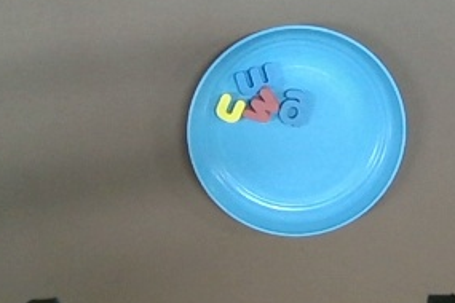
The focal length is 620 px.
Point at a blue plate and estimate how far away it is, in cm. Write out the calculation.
Pixel: (296, 166)
Edge pixels: (187, 130), (404, 130)
Size in pixels = 404 - 187 = 217 px
Actual size ≈ 19.7 cm
Distance = focal length · actual size / size in pixels = 620 · 19.7 / 217 = 56.3 cm
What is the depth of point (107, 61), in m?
0.564
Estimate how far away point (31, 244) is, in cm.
59.3
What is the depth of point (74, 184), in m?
0.584
